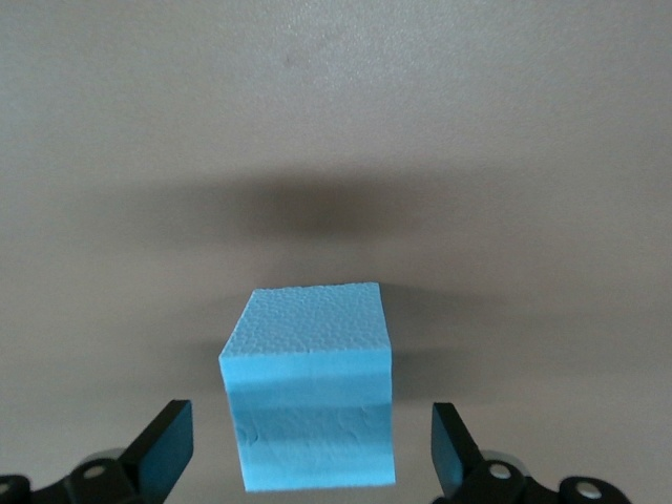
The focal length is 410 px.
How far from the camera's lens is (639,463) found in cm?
22.2

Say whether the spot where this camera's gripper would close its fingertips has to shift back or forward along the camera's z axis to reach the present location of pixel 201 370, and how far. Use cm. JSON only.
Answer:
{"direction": "forward", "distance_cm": 4.2}

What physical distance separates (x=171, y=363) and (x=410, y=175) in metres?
0.15

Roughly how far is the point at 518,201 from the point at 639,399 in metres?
0.13

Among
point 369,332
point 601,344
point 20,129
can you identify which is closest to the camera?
point 369,332

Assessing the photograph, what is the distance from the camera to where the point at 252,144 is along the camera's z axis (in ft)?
0.56

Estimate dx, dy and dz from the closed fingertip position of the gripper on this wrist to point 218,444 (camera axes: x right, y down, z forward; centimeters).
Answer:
(-5.6, 4.1, 5.8)

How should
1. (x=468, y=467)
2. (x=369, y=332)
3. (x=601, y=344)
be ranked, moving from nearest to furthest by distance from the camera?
(x=468, y=467), (x=369, y=332), (x=601, y=344)

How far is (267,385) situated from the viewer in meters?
0.14

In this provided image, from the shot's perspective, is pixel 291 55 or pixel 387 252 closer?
pixel 291 55

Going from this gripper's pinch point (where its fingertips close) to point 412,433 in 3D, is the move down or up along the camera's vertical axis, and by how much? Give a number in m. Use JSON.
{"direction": "down", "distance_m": 0.033}

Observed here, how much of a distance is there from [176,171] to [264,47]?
0.06 meters

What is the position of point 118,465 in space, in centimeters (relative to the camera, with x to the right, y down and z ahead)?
(-5.8, 5.5, 10.6)

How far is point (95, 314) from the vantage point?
19.7cm

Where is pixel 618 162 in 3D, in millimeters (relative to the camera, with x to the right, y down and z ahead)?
(117, -40, 169)

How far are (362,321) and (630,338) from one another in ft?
0.46

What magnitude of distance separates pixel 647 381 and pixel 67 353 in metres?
0.29

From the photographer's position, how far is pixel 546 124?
165mm

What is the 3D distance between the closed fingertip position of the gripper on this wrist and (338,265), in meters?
0.06

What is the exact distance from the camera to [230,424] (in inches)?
8.56

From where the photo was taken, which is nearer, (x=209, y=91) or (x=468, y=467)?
(x=468, y=467)

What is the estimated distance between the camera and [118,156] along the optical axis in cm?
17.2

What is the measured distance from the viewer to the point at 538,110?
163 mm

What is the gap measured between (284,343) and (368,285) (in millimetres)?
58

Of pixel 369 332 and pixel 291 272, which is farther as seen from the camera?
pixel 291 272

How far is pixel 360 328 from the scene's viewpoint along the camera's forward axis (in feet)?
0.49

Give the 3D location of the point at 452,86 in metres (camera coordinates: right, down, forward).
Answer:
(0.045, -0.068, 0.161)
